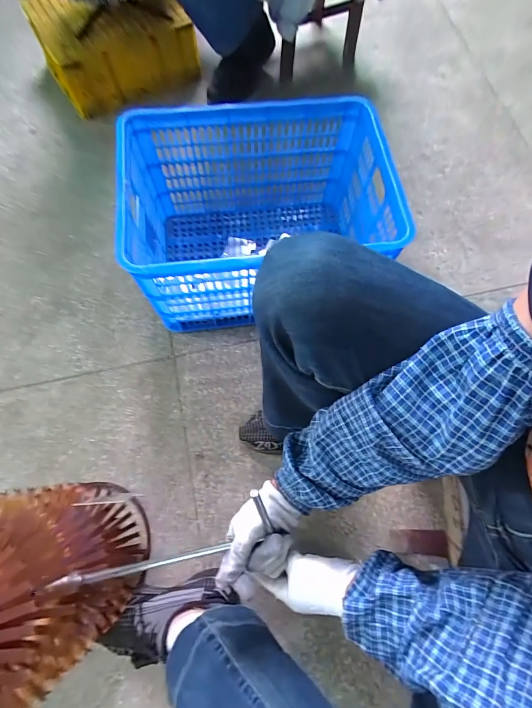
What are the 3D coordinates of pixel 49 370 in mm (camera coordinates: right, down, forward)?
(-468, 35, 682)

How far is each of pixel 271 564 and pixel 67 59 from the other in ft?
3.871

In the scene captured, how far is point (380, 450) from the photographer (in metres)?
0.297

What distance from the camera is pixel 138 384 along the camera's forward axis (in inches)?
26.80

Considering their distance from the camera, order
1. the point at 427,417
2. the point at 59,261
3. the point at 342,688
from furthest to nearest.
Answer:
the point at 59,261
the point at 342,688
the point at 427,417

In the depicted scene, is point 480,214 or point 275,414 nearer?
point 275,414

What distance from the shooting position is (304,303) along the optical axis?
247 mm

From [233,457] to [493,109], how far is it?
4.370 feet

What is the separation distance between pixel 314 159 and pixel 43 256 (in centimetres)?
68.8

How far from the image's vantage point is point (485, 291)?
0.788 metres

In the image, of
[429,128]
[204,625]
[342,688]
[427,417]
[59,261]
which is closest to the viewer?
[427,417]

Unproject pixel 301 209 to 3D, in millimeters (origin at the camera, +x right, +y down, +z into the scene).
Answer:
(94, -384, 834)

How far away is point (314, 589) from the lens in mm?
355

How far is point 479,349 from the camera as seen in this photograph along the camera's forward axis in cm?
23.8

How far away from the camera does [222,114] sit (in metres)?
0.588

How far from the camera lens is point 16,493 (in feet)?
1.438

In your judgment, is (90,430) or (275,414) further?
(90,430)

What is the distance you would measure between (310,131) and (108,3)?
62.1cm

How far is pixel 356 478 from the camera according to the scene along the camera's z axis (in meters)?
0.335

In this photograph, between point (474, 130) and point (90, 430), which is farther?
point (474, 130)

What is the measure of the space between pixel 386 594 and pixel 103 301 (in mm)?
751

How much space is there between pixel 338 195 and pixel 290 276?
671mm

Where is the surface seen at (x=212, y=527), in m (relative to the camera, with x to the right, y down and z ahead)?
(-0.102, 0.329, 0.599)
